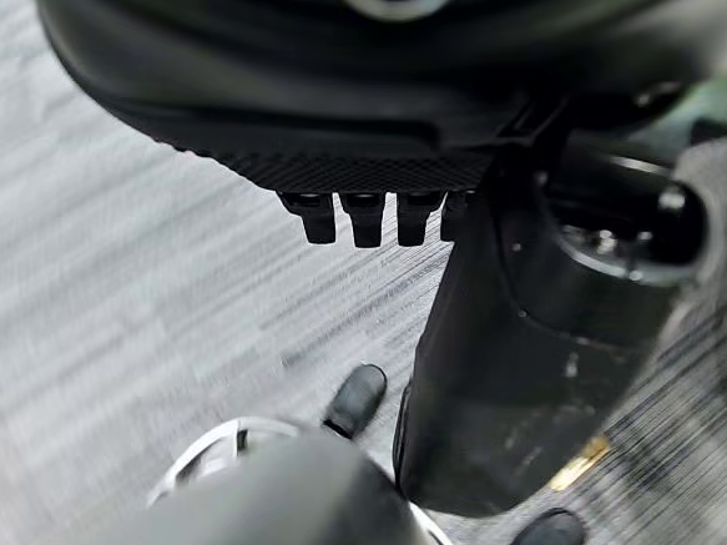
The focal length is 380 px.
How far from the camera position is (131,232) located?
0.68 meters

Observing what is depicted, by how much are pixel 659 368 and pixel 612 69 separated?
701mm

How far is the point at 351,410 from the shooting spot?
55.7cm

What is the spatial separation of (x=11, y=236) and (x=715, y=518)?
4.020 ft

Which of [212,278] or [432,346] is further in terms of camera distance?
[212,278]

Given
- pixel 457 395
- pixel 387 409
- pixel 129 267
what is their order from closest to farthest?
pixel 457 395 < pixel 387 409 < pixel 129 267

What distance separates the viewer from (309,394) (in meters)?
0.59

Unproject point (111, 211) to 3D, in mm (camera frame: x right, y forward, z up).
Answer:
(-437, 697, 105)

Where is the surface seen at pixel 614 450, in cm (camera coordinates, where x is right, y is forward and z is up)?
(38.1, 53.8, -27.1)

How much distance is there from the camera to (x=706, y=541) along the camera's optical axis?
0.50 m

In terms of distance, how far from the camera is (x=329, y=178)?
0.284 ft

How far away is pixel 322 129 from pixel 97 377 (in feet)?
2.36

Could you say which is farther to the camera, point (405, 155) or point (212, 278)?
point (212, 278)

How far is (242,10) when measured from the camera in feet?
0.16

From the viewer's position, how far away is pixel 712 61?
0.04 m

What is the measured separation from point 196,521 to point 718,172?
35.72 inches

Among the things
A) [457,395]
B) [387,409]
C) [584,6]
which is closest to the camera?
[584,6]

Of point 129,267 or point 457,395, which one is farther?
point 129,267

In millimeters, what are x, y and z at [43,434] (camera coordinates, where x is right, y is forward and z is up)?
(-497, 606, -253)

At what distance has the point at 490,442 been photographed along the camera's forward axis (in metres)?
0.06

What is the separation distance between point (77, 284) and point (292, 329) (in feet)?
1.22

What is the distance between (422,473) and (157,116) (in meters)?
0.08

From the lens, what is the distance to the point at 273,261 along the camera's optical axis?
65.1 centimetres
